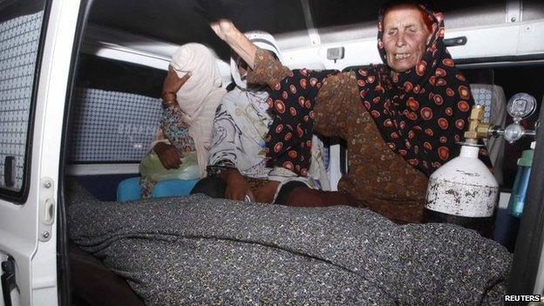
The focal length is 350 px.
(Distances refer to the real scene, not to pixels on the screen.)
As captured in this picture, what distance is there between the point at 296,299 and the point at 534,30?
5.26 ft

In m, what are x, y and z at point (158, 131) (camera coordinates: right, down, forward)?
(-1.00, -0.19, 3.06)

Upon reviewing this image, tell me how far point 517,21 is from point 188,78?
215cm

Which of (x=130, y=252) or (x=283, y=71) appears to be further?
(x=283, y=71)

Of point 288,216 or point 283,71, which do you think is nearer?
point 288,216

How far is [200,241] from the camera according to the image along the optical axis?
112 centimetres

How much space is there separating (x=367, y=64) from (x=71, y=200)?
1852mm

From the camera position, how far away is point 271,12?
231cm

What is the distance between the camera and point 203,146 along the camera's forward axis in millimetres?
2865

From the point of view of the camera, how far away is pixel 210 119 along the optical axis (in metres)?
2.92

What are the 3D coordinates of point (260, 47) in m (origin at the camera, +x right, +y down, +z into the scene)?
(-0.07, -0.67, 2.22)

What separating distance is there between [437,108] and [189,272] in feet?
4.73

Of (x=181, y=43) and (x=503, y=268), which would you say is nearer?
(x=503, y=268)

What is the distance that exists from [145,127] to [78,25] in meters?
1.99

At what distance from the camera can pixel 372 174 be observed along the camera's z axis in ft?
6.76

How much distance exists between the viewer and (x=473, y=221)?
4.24 feet

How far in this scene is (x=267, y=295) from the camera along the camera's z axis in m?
0.88

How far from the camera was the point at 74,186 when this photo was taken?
211 cm

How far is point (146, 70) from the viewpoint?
9.09 feet

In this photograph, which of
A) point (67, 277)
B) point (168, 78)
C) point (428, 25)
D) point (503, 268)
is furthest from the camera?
point (168, 78)

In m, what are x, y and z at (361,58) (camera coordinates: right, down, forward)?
(0.55, -0.58, 2.15)

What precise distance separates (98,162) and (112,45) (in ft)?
3.01

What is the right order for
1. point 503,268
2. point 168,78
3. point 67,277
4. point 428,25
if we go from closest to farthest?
point 503,268 < point 67,277 < point 428,25 < point 168,78
